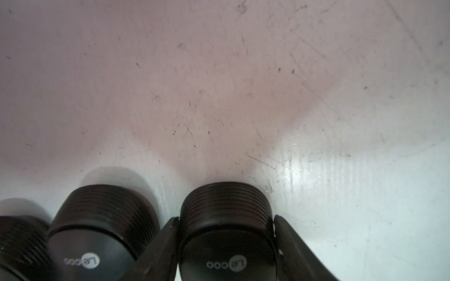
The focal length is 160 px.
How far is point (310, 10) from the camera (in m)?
0.084
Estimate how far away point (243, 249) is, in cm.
8.0
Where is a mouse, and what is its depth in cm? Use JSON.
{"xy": [226, 238], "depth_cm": 7.9}
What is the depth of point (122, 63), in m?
0.094
